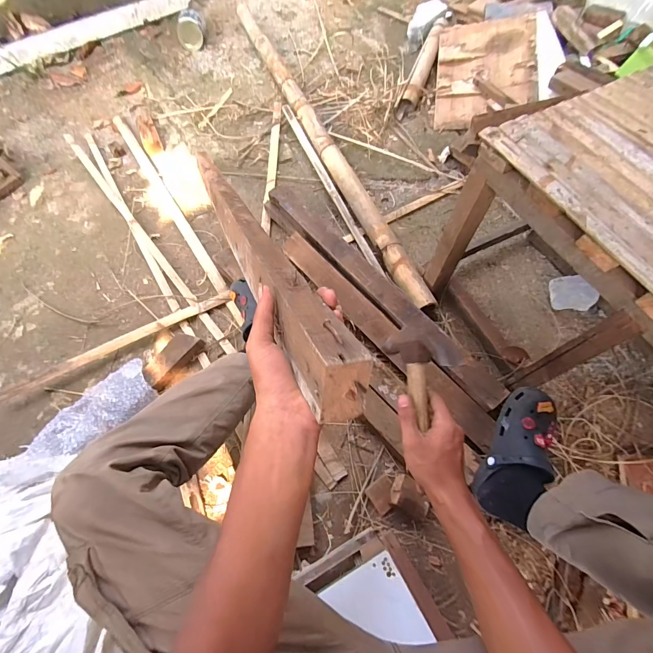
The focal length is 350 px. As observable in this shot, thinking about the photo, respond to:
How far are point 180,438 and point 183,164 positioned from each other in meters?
1.023

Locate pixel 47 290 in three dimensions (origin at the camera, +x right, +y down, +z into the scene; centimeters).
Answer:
(-80.6, -10.4, 96.4)

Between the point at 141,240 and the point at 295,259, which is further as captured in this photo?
the point at 141,240

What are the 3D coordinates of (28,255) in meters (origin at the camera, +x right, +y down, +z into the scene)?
(-0.911, -0.216, 1.017)

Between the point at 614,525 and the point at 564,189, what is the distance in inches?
17.75

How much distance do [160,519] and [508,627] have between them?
15.05 inches

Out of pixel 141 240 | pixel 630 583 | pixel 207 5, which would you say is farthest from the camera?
pixel 207 5

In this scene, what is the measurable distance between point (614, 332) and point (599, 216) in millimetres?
165

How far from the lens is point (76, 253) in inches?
40.44

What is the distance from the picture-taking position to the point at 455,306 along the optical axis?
0.900 metres

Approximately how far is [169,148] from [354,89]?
2.357ft

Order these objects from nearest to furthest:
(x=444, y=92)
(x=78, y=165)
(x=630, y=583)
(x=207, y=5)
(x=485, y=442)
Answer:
(x=630, y=583) < (x=485, y=442) < (x=78, y=165) < (x=444, y=92) < (x=207, y=5)

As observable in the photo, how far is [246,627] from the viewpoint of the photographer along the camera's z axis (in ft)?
0.889

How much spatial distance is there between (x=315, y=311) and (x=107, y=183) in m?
1.197

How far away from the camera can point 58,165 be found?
1.183m

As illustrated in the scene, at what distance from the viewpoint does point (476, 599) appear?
0.368 meters

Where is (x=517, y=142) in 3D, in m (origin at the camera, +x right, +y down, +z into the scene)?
(0.290, -0.282, 0.550)

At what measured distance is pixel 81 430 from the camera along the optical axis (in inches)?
30.02

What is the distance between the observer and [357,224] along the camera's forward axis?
1.020 metres

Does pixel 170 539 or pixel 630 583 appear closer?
pixel 170 539

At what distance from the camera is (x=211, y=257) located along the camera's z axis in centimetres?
97.8

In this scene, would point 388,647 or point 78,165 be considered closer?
point 388,647

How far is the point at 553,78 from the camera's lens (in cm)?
116.6
